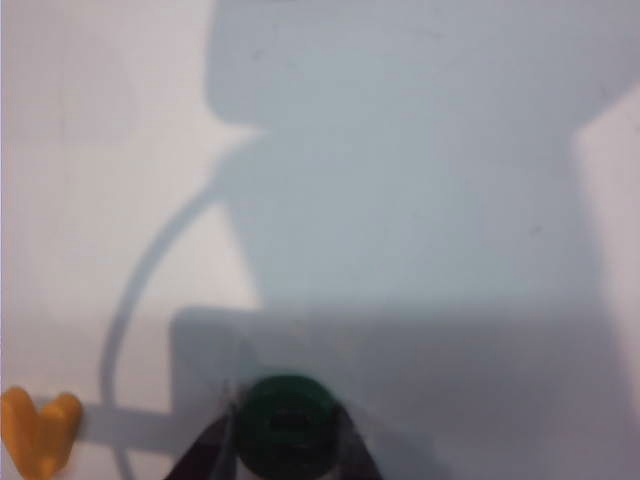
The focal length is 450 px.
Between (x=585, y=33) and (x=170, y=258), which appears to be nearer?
(x=585, y=33)

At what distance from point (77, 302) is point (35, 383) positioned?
26 mm

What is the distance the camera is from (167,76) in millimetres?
90

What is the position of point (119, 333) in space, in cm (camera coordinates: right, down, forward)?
(-4.7, 2.2, 10.5)

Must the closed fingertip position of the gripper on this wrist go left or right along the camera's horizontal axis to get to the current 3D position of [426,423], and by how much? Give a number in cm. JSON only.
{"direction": "right", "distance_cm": 3.0}

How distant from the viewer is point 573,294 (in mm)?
86

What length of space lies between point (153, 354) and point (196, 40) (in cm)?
6.8

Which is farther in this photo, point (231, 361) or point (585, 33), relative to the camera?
point (231, 361)

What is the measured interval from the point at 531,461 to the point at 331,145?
0.251 feet

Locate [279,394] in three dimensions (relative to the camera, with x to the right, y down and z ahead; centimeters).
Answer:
(-1.0, 3.2, 9.5)

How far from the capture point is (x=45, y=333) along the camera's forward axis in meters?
0.108

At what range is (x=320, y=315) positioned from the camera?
96mm

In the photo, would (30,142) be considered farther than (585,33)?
Yes

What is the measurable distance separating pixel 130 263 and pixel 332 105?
0.056 m

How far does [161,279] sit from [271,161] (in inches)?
1.43

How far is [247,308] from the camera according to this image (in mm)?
98

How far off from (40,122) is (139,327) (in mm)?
49

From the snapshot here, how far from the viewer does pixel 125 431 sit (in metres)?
0.110

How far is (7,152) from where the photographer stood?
0.327ft

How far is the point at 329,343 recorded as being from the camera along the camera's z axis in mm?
97

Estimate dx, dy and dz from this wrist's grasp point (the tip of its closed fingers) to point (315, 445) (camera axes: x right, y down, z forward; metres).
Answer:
(0.007, 0.007, 0.001)

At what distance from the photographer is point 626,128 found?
0.079m

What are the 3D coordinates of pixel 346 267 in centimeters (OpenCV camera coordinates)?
(0.4, 0.6, 9.3)

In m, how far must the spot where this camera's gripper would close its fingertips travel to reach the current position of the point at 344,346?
0.019
